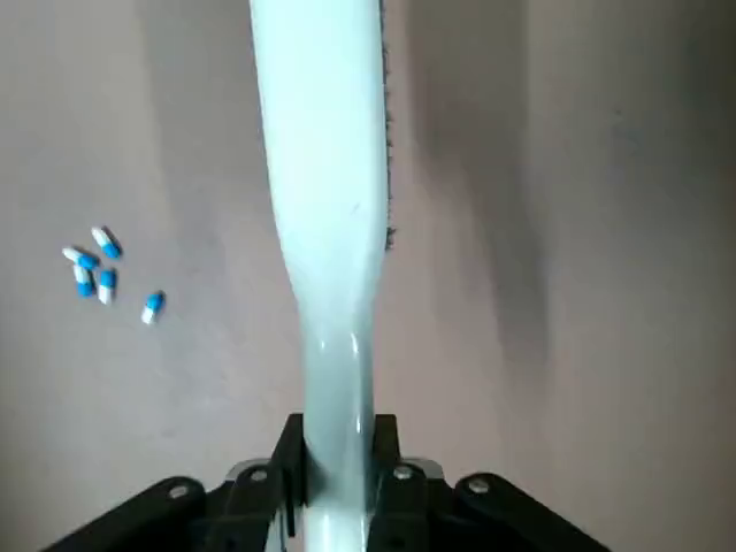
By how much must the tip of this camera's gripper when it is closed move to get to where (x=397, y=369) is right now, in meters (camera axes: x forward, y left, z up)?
(0.128, -0.026, -0.004)

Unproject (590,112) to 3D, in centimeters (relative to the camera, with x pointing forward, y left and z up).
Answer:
(24.3, -12.2, 9.1)

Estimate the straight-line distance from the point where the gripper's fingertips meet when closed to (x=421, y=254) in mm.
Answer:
137

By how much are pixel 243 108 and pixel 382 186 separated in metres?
0.170

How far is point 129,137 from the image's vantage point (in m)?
0.269

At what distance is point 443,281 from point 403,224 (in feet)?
0.137

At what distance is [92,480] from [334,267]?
1.028 ft

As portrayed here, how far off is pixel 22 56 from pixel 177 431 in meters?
0.254

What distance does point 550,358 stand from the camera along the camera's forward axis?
0.272 m

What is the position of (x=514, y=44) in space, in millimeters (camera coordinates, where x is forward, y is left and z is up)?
(240, -79, 127)

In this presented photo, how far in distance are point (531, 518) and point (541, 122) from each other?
216 millimetres

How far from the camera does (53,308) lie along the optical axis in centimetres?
29.8

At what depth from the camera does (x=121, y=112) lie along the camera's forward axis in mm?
267

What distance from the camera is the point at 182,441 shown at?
0.308 metres

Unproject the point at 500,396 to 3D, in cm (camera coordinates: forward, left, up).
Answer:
(28.0, -8.3, -7.5)

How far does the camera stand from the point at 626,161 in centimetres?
24.6

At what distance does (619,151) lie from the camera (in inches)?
9.67

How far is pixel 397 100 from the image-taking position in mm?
252

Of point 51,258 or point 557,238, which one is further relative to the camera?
point 51,258

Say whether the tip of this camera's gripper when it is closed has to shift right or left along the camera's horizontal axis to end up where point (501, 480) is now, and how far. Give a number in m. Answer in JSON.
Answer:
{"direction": "right", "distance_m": 0.039}

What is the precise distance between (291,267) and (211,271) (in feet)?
0.566

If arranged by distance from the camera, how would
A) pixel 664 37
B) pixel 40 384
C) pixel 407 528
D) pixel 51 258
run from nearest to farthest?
pixel 407 528
pixel 664 37
pixel 51 258
pixel 40 384

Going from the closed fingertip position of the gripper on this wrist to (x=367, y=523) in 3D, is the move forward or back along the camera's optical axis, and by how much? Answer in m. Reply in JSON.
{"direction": "back", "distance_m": 0.024}

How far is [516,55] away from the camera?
0.241 meters

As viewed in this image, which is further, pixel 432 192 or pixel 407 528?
pixel 432 192

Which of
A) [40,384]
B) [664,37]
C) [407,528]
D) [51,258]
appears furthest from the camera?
[40,384]

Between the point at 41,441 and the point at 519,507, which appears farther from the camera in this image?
the point at 41,441
